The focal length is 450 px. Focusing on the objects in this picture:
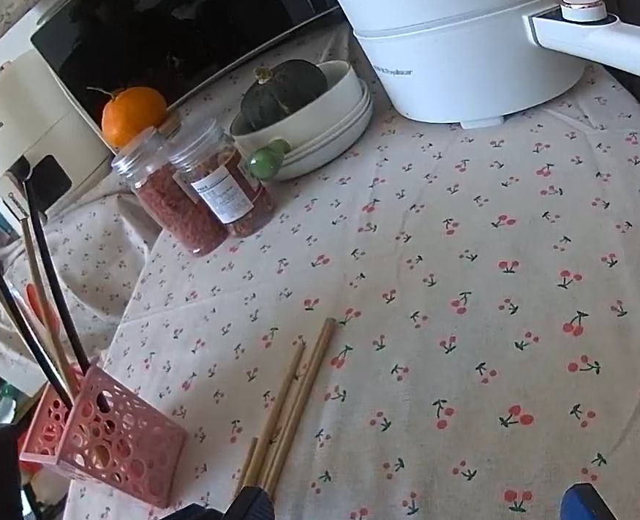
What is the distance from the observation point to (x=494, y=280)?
0.898 ft

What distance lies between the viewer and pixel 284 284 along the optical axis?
381 mm

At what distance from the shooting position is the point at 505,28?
32.1 centimetres

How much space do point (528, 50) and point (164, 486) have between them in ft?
1.485

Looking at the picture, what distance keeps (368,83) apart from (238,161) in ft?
0.879

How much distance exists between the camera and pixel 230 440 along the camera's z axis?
0.294 metres

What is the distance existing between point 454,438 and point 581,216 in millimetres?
179

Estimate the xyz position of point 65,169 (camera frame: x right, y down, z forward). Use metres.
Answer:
(-0.425, -0.173, 0.658)

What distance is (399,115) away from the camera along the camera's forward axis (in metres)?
0.495

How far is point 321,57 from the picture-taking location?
0.636 m

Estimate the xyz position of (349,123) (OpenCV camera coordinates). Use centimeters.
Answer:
(2.5, -14.4, 45.9)

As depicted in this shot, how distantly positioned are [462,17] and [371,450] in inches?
13.12

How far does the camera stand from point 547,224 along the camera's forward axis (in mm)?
284

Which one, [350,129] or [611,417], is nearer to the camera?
[611,417]

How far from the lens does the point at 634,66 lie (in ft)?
0.783

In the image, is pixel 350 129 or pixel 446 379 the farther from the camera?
pixel 350 129

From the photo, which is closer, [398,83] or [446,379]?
[446,379]
